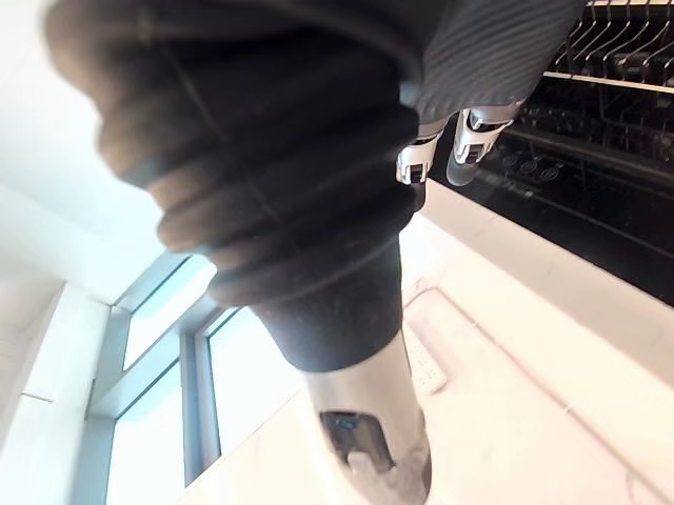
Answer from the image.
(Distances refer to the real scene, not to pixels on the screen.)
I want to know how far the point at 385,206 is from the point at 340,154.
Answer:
1.3 centimetres.
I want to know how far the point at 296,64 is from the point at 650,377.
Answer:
28.1 centimetres.
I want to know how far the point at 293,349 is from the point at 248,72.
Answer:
5.4 centimetres.
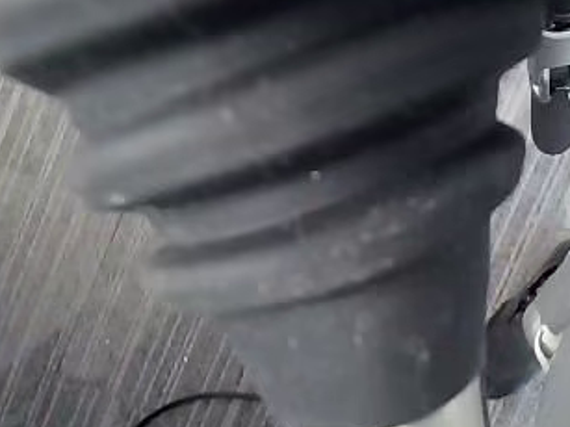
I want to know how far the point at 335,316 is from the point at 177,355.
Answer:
65.3 centimetres.
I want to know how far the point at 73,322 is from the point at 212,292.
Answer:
72.0 centimetres.
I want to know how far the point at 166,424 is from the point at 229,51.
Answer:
68.8 centimetres.
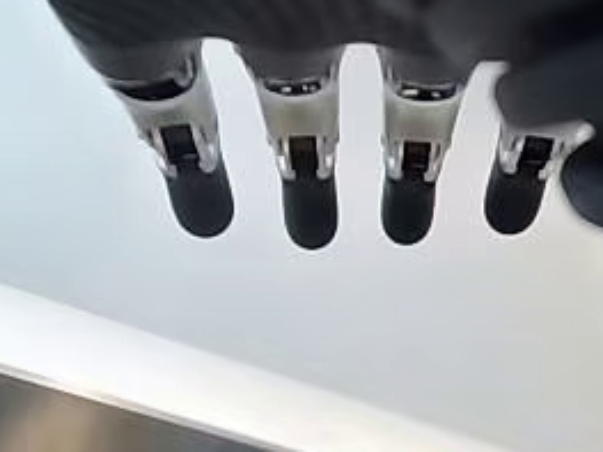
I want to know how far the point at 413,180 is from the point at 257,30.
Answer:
9.5 centimetres.
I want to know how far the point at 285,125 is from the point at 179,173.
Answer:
2.7 centimetres.
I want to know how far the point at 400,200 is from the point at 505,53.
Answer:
11.7 centimetres.
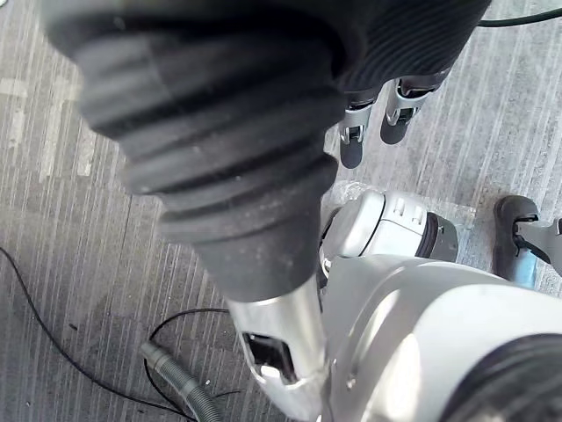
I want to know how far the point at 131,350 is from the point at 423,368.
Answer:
78.5 centimetres.
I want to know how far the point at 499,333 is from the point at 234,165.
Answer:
8.8 centimetres.
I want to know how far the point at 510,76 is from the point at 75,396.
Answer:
129.3 centimetres.
